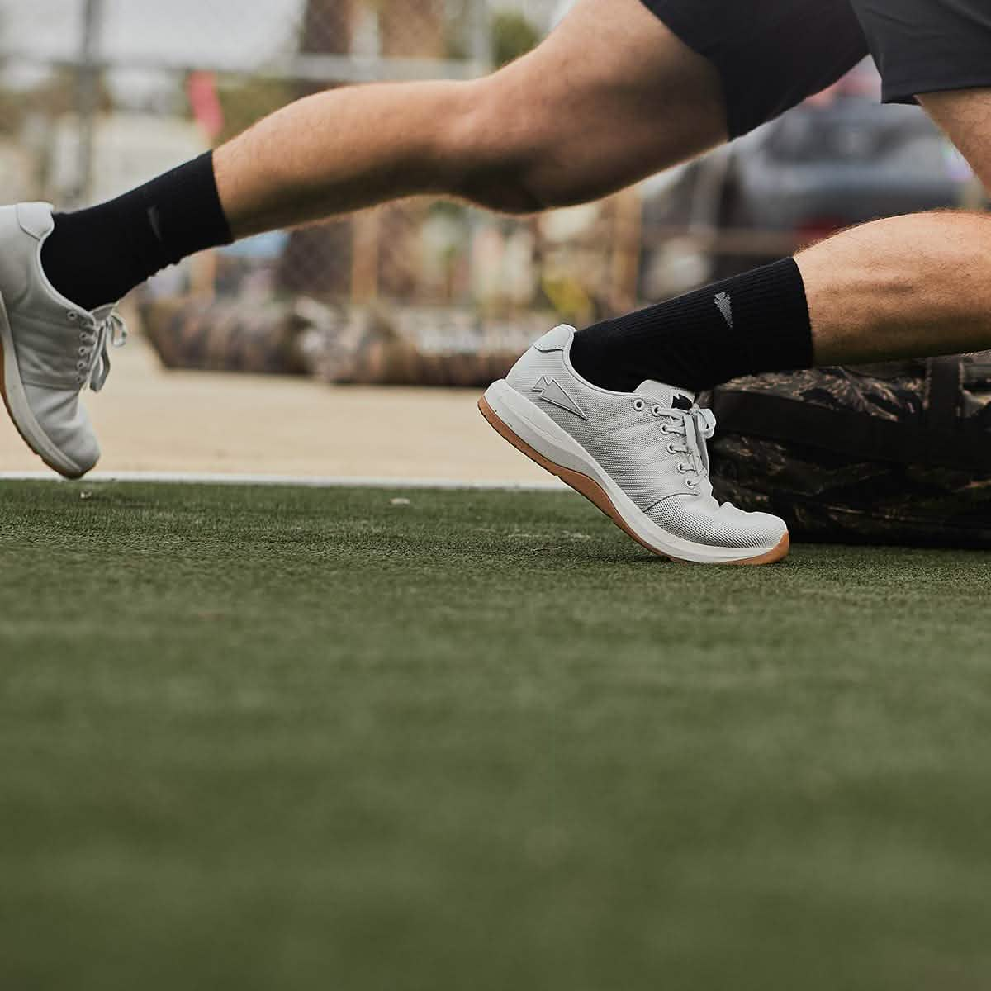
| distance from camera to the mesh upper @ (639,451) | 2.17 metres |
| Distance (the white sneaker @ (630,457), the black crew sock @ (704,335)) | 0.12 metres |
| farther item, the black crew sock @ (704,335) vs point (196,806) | The black crew sock @ (704,335) |
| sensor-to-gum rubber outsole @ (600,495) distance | 2.19 metres |
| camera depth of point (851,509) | 2.41 metres |
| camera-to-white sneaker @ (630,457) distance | 2.17 metres |
